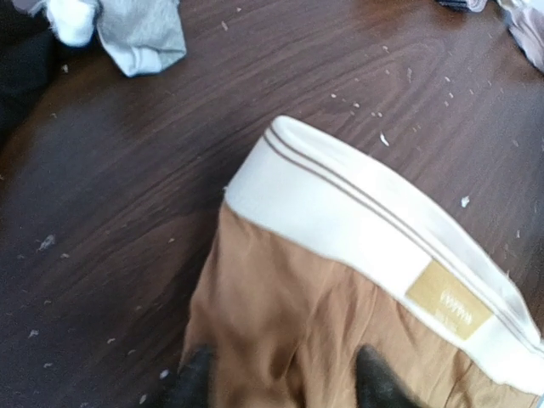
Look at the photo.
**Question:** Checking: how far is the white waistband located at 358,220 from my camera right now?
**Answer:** 4.4 inches

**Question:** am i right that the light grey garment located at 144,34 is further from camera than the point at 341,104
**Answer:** no

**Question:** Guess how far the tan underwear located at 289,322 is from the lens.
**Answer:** 4.4 inches

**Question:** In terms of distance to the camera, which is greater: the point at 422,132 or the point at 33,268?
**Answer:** the point at 422,132

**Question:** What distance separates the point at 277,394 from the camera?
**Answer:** 4.2 inches

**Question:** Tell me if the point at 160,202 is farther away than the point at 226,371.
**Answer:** yes

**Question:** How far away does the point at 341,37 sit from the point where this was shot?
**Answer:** 6.6 inches

